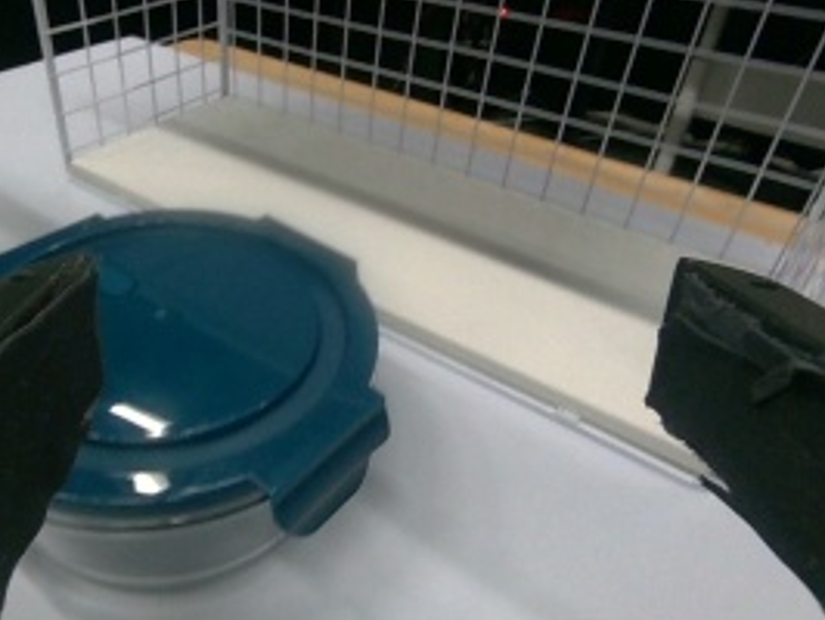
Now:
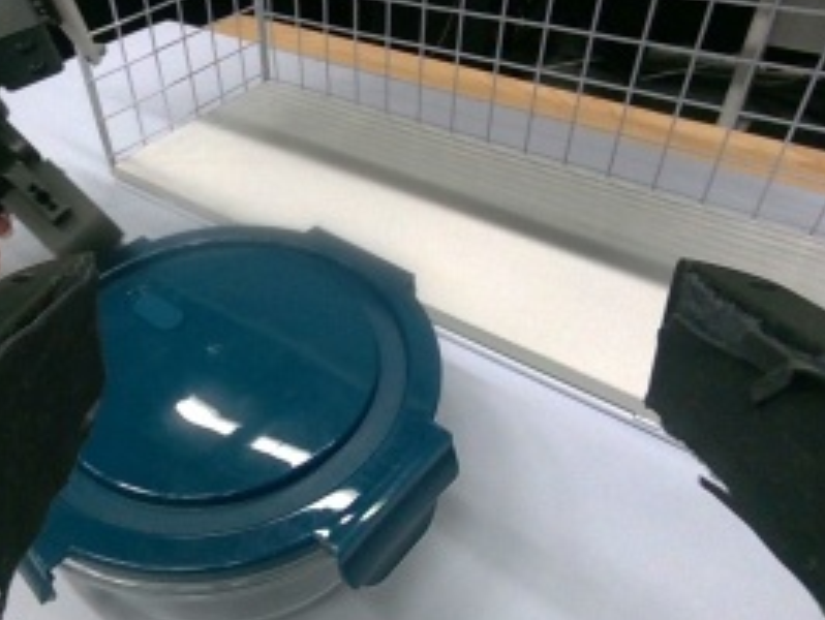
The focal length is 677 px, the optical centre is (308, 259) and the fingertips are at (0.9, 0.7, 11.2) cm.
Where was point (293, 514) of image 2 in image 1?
[231, 458]
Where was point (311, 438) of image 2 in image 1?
[253, 393]
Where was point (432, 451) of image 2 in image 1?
[366, 410]
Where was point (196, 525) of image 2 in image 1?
[137, 462]
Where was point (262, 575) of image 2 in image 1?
[199, 513]
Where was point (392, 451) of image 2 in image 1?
[328, 408]
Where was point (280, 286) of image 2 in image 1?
[228, 263]
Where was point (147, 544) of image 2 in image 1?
[87, 477]
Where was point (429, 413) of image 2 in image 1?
[365, 378]
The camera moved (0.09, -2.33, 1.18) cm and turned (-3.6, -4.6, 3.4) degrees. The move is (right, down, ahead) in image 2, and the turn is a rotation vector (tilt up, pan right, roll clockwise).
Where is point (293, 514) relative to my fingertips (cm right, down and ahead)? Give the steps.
Same point in image 1: (231, 458)
Lens distortion: small
Without the rotation = (231, 458) rotated by (3.6, 4.6, -3.4) degrees = (297, 414)
Parallax in y = 414 - 514 = -100 px
Pixels from centre = 414 - 259 = 155 px
Depth = (focal length * move down - pixels from centre * move ahead) / parallax = (677 * (-2.33) - 155 * 1.18) / (-100) = (-1577.41 - 182.9) / (-100) = -1760.31 / (-100) = 17.6 cm
Right of the camera = (x - centre x) * depth / focal length = (293 - 308) * 17.6 / 677 = -0.4 cm
Down from the camera = (y - centre y) * depth / focal length = (514 - 259) * 17.6 / 677 = 6.6 cm
Offset = (right, down, depth) - fingertips = (-0.4, 6.6, 17.6) - (0.9, 0.7, 11.2) = (-1.3, 5.9, 6.4) cm
Between the fingers? no
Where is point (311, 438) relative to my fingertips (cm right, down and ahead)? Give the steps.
Same point in image 1: (253, 393)
Lens distortion: small
Without the rotation = (253, 393) rotated by (3.6, 4.6, -3.4) degrees = (314, 350)
Parallax in y = 350 - 438 = -88 px
Pixels from centre = 350 - 259 = 91 px
Depth = (focal length * move down - pixels from centre * move ahead) / parallax = (677 * (-2.33) - 91 * 1.18) / (-88) = (-1577.41 - 107.38) / (-88) = -1684.79 / (-88) = 19.1 cm
Right of the camera = (x - centre x) * depth / focal length = (311 - 308) * 19.1 / 677 = 0.1 cm
Down from the camera = (y - centre y) * depth / focal length = (438 - 259) * 19.1 / 677 = 5.1 cm
Offset = (right, down, depth) - fingertips = (0.1, 5.1, 19.1) - (0.9, 0.7, 11.2) = (-0.8, 4.4, 7.9) cm
Between the fingers? no
